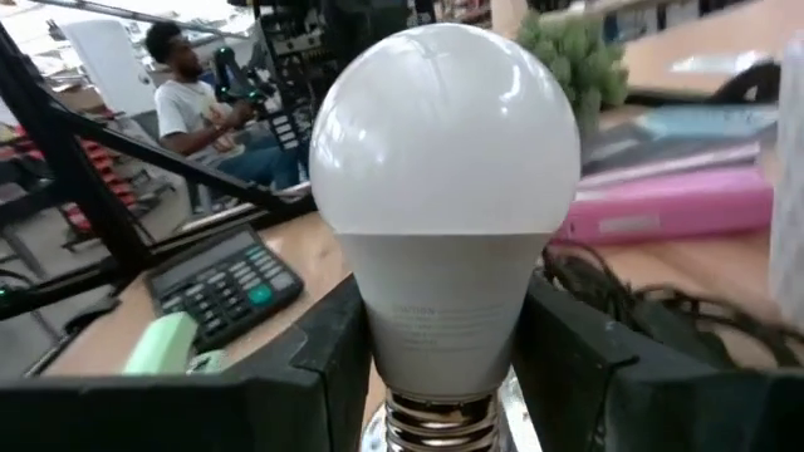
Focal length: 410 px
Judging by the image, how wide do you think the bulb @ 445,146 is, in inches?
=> roughly 1.9 inches
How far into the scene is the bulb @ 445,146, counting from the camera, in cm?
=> roughly 6.9 centimetres
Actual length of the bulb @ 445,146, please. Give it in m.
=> roughly 0.068 metres
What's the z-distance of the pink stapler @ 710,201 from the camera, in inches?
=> roughly 10.0 inches
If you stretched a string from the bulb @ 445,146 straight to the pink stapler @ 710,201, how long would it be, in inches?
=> roughly 10.3 inches
